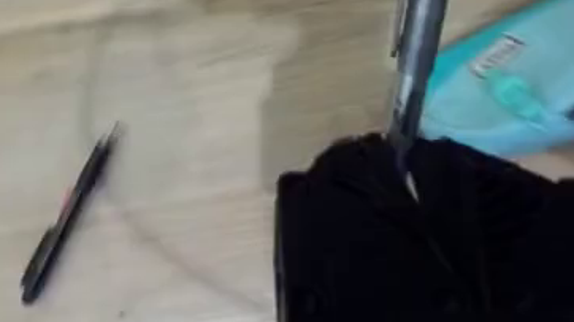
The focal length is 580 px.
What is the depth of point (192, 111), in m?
0.411
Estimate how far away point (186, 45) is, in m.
0.406
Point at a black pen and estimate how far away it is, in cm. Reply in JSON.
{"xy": [56, 237], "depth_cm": 41.2}
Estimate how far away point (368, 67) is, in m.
0.407
